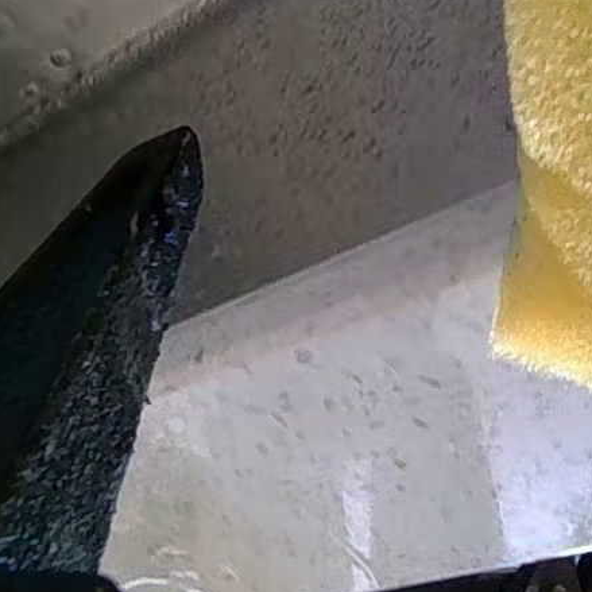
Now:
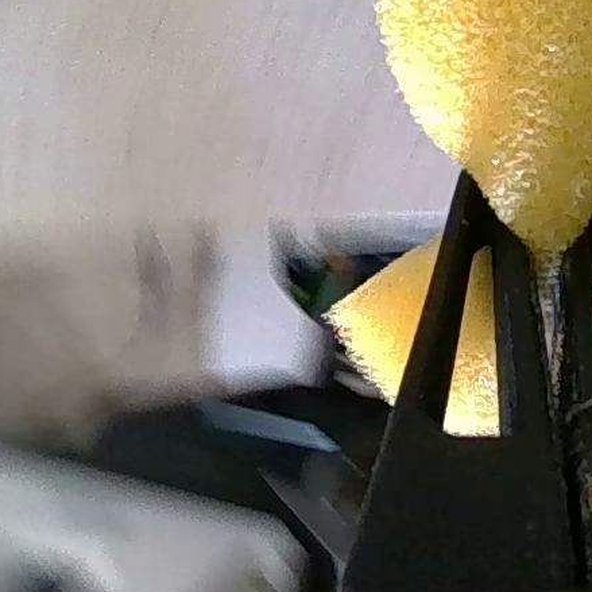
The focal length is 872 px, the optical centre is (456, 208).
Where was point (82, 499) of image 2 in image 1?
out of view
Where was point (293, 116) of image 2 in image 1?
[289, 491]
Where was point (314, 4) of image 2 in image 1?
[252, 397]
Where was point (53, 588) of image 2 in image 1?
out of view
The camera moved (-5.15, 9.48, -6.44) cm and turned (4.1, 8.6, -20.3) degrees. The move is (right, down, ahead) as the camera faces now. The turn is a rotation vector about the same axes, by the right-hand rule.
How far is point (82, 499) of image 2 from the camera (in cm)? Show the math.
In image 1: out of view, so can't triangulate
Estimated depth ≈ 49.6 cm
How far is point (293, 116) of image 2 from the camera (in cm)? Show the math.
In image 1: (289, 491)
Lens distortion: small
Corrected for the turn = (289, 491) rotated by (-4.1, -8.6, 20.3) degrees = (37, 471)
Disparity in y = 471 - 116 = 355 px
Pixels from centre = 471 - 208 = 263 px
Depth = (focal length * move down - pixels from centre * move ahead) / disparity = (872 * 9.48 - 263 * (-6.44)) / 355 = (8266.56 - (-1693.72)) / 355 = 9960.28 / 355 = 28.1 cm
